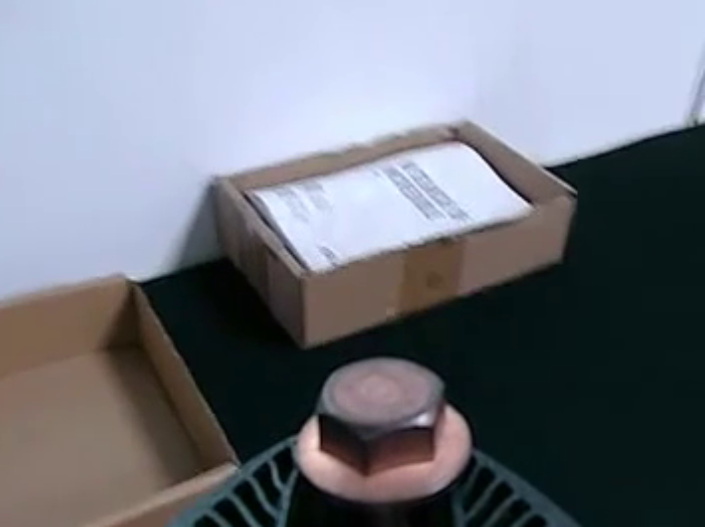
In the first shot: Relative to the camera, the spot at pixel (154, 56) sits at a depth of forty-eight centimetres.
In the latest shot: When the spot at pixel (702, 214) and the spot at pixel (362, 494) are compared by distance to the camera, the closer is the spot at pixel (362, 494).
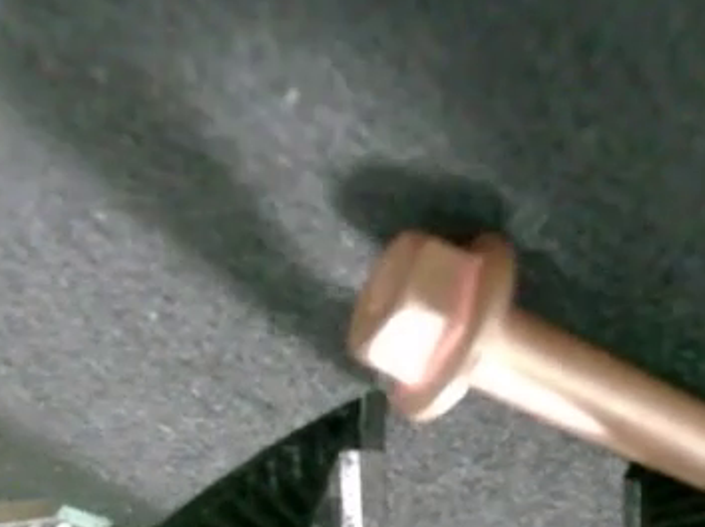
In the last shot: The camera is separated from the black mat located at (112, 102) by eleven centimetres.
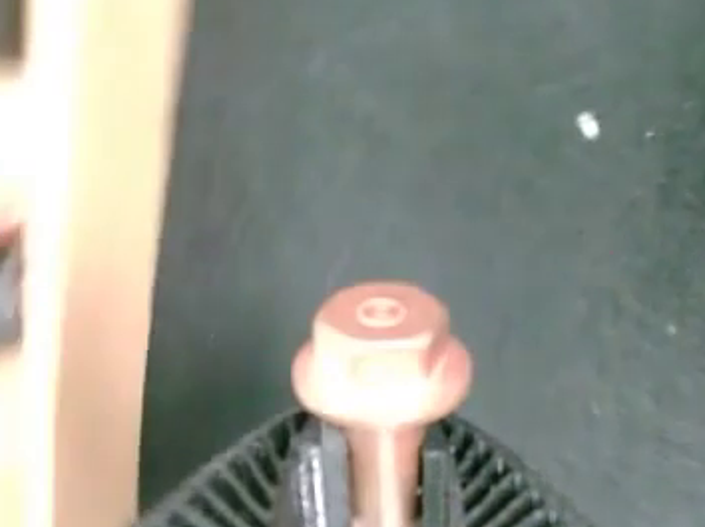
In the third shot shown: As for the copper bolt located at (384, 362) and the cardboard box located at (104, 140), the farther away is the cardboard box.
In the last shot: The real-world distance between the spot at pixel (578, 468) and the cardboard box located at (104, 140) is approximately twelve centimetres.
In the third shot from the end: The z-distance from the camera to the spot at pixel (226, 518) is eleven centimetres.
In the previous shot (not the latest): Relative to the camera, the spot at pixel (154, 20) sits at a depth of ten centimetres.
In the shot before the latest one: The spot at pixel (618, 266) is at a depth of ten centimetres.
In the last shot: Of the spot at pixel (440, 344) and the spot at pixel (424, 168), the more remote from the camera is the spot at pixel (424, 168).
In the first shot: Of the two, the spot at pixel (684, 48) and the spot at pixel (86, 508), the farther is the spot at pixel (684, 48).
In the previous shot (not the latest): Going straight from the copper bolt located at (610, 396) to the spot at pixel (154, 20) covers seven centimetres.
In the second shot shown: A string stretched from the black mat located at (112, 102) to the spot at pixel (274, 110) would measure two centimetres.
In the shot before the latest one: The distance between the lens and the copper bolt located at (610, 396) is eleven centimetres.
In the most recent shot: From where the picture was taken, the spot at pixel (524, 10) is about seventeen centimetres away.
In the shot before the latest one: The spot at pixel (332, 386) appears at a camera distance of fifteen centimetres.
